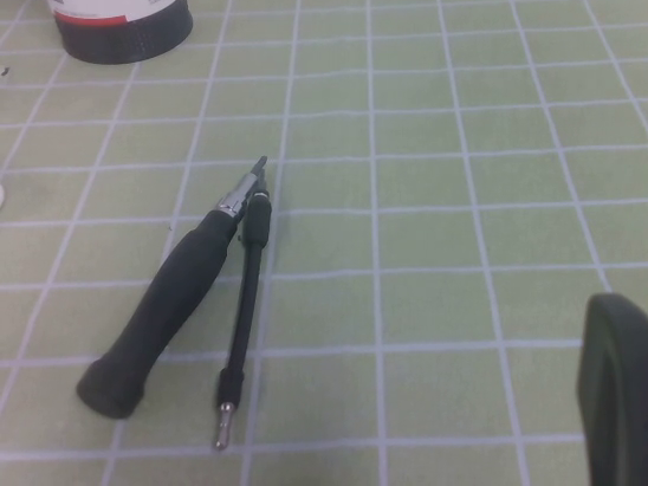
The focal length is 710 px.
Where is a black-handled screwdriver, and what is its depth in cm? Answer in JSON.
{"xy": [111, 386], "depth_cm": 26.1}
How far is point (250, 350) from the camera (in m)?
0.290
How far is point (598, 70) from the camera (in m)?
0.433
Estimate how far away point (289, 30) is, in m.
0.478
